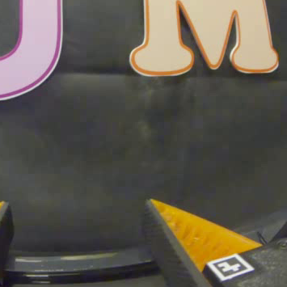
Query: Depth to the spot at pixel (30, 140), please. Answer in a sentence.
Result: It's 38 centimetres away.
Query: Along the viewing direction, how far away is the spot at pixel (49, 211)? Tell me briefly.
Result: Close to 42 centimetres.
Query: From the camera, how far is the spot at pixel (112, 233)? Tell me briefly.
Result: Maybe 47 centimetres.
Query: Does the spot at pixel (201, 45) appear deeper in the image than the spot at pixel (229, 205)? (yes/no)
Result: No.
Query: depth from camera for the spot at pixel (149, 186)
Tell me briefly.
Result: About 46 centimetres.
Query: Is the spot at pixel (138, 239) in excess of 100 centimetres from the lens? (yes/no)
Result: No.
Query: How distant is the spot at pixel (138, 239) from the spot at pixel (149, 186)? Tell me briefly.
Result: Roughly 13 centimetres in a straight line.
